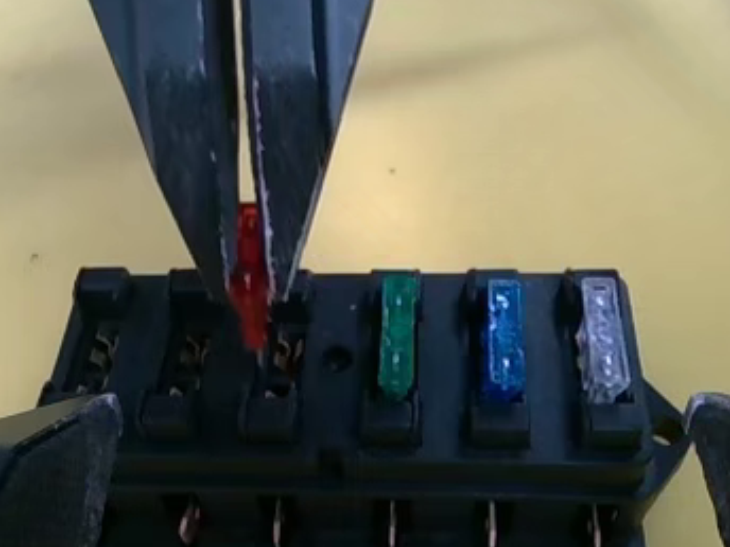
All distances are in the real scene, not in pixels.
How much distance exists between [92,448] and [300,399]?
37 millimetres

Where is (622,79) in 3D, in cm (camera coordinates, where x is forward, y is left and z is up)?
(20.9, -6.2, 4.6)

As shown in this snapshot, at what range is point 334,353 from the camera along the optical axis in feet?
0.413

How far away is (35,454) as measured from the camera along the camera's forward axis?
7.3cm

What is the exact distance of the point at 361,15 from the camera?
99mm

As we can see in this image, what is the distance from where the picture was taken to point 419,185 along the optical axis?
18.6 cm

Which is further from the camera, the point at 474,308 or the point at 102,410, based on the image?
the point at 474,308

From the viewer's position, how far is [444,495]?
0.114 meters

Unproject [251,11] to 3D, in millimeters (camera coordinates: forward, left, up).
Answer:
(97, 13, 29)

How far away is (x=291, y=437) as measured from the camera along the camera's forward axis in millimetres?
114

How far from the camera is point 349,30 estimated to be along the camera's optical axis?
0.099 m

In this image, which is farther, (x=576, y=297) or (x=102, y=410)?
(x=576, y=297)

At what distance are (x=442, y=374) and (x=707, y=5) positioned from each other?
0.158 metres

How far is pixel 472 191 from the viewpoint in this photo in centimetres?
18.4

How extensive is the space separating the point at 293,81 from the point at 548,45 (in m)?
0.139

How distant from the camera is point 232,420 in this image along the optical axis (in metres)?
0.117

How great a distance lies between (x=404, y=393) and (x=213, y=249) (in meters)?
0.033

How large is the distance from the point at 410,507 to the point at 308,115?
5.8cm

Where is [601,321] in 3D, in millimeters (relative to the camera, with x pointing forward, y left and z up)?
(121, -34, -7)

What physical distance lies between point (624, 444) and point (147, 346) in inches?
2.76
